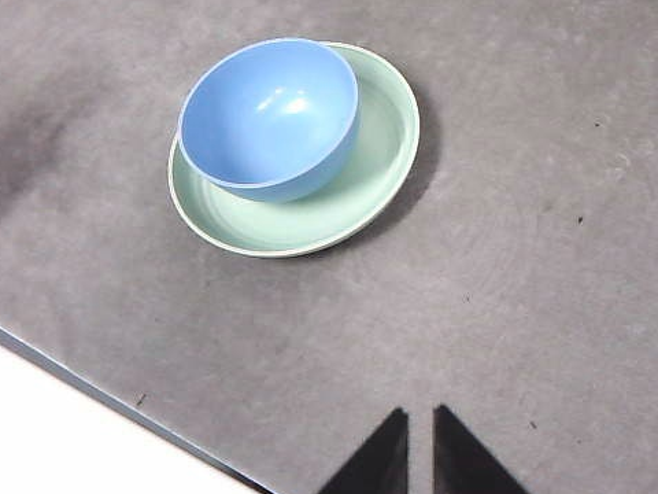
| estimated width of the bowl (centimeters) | 13.4 |
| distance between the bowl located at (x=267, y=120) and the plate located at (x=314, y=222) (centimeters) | 10.4 |
